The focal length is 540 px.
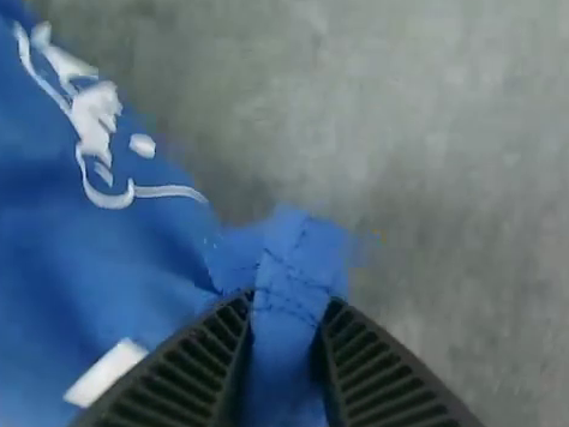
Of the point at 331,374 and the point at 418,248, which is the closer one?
the point at 331,374

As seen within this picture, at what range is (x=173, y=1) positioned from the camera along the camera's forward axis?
0.298 m

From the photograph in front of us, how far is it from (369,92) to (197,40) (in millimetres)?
100

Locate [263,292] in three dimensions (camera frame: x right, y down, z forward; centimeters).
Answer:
(-0.5, 1.8, 12.1)

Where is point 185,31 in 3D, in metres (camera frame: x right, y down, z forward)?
(-0.053, -0.099, 0.298)

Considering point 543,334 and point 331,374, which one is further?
point 543,334

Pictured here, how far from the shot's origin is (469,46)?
12.70 inches

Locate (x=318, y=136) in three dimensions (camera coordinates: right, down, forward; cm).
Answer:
(1.9, -4.4, 30.6)

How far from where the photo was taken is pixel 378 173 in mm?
311

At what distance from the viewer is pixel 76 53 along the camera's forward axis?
0.290 metres

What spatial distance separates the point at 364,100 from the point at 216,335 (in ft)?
0.743

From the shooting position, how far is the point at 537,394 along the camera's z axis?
0.319m

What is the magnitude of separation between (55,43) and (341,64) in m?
0.152

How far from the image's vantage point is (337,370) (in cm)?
10.2

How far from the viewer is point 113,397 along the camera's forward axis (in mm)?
90

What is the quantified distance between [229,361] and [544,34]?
317mm

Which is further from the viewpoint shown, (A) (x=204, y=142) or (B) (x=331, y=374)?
(A) (x=204, y=142)

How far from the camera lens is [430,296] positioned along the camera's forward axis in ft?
1.023

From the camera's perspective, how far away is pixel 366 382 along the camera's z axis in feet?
0.315

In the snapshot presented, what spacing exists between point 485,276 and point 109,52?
24.6 centimetres

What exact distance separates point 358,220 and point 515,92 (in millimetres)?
128
